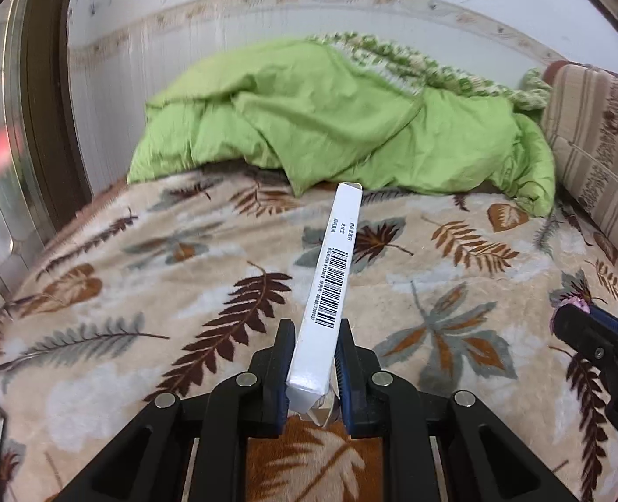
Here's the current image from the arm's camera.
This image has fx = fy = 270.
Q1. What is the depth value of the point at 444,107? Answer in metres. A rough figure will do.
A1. 0.51 m

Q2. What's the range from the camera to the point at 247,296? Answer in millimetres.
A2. 274 mm

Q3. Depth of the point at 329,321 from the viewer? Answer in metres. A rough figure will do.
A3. 0.09 m

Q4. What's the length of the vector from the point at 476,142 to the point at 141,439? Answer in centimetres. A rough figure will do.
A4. 66 cm

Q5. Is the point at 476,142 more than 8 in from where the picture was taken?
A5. Yes

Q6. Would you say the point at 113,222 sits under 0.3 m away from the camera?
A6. No

